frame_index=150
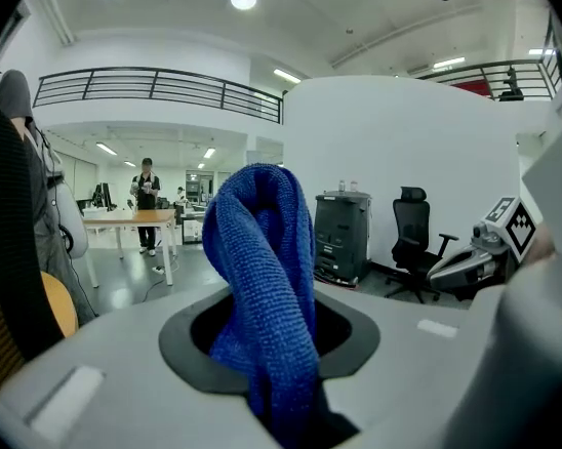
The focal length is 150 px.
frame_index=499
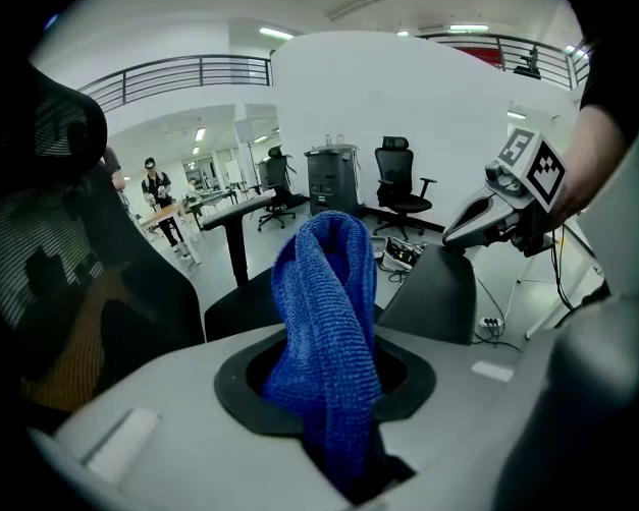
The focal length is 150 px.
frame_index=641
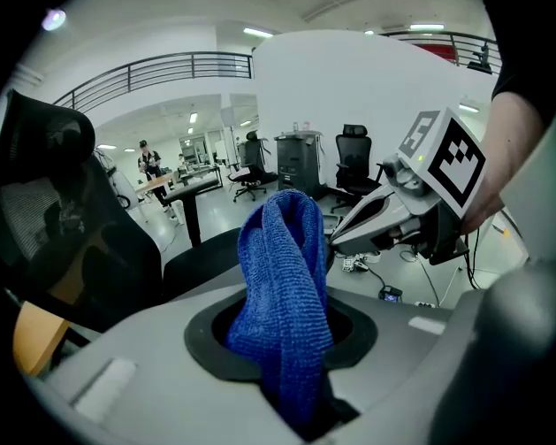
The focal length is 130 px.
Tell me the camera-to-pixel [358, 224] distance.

0.15 m.

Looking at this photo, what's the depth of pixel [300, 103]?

1.96 m.

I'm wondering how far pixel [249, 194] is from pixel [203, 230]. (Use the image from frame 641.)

1.26 m.

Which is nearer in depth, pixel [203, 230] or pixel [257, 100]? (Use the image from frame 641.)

Pixel [203, 230].

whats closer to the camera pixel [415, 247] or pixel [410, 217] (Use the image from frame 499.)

Pixel [415, 247].

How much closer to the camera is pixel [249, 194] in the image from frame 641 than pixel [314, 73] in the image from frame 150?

1.11 m.

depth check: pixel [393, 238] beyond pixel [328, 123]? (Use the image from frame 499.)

Nope.

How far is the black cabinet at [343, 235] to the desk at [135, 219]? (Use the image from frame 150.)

2.16 m.

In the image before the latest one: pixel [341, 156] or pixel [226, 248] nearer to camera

Pixel [341, 156].

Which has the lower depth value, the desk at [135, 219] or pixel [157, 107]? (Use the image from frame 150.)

The desk at [135, 219].

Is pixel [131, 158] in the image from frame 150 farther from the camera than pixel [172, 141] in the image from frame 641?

Nope.

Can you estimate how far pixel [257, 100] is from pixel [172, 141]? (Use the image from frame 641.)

4.60 m.

